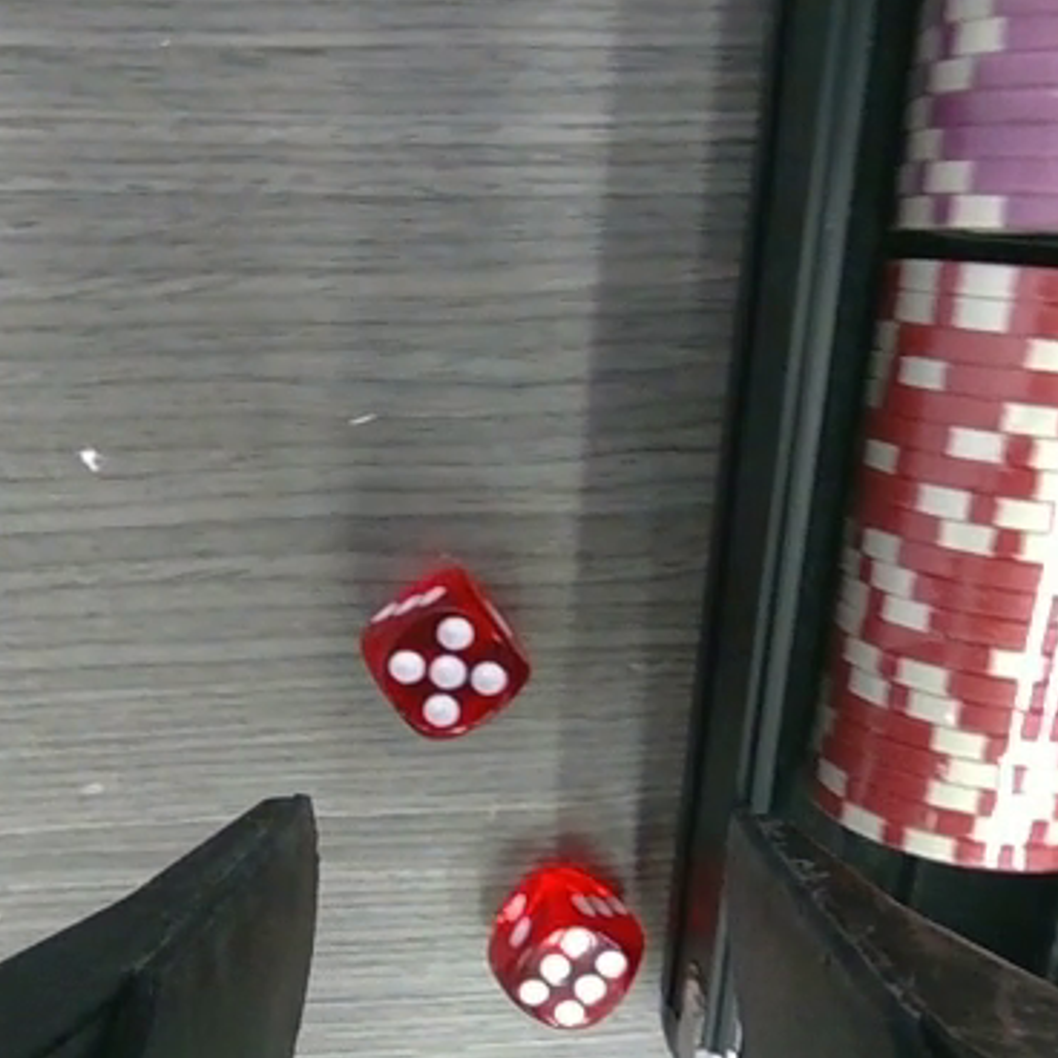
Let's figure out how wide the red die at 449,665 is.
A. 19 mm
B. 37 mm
A. 19 mm

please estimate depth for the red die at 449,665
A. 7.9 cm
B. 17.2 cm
B. 17.2 cm

